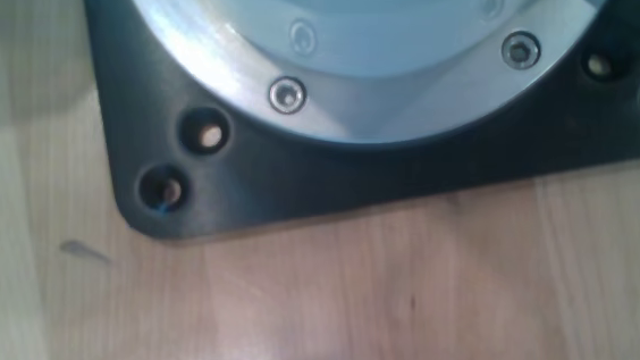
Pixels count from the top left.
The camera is 17.4 cm above the tabletop.
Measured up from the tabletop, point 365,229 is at 0.0 cm.
